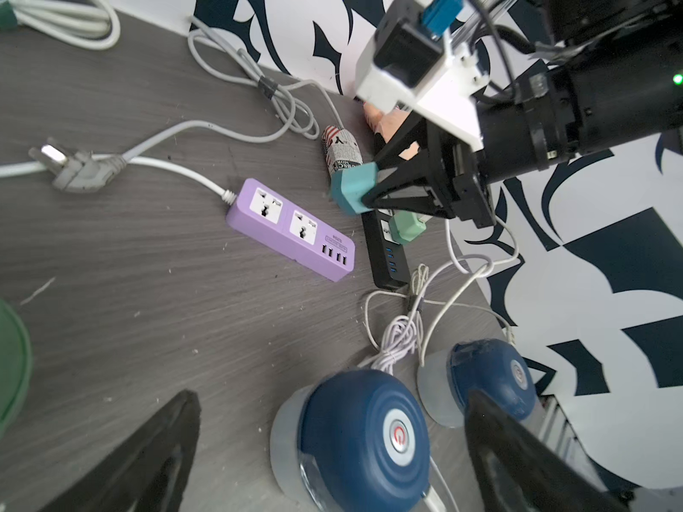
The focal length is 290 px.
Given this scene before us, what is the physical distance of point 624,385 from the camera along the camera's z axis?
56.6 cm

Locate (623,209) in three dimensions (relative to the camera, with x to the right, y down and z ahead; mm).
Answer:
(505, -80, 542)

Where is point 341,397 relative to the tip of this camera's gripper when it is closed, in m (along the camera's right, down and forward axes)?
(0.005, 0.044, 0.105)

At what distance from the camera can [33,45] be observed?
248 millimetres

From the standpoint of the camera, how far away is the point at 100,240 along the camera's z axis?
0.733 feet

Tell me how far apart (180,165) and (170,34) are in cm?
21.6

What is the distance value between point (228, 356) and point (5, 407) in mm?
146

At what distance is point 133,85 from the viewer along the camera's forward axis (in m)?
0.30

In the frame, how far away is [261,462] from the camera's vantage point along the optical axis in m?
0.24

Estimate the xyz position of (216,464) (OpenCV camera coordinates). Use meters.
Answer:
(-0.095, 0.148, 0.217)

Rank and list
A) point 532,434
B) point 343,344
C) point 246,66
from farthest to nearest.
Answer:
point 246,66, point 343,344, point 532,434

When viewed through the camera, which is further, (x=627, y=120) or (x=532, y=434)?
(x=627, y=120)

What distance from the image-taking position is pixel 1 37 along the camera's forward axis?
0.23 m

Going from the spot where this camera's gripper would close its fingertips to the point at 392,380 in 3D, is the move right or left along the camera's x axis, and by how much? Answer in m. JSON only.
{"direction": "right", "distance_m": 0.042}

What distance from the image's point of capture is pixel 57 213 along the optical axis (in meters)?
0.21

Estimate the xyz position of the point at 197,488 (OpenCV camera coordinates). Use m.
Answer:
(-0.103, 0.155, 0.204)

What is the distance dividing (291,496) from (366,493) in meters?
0.09

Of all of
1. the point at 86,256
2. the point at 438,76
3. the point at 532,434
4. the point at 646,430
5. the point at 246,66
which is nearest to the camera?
the point at 532,434

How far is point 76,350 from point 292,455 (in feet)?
0.56

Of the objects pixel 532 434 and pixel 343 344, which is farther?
pixel 343 344

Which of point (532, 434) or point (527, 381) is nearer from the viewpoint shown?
point (532, 434)

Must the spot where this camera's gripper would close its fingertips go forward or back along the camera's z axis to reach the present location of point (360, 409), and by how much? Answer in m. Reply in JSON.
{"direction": "forward", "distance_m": 0.094}

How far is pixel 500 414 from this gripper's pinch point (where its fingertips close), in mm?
52

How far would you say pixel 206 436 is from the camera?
22.0 centimetres

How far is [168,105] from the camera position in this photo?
1.056 ft

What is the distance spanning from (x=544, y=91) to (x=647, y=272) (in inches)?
21.55

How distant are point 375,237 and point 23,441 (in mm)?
389
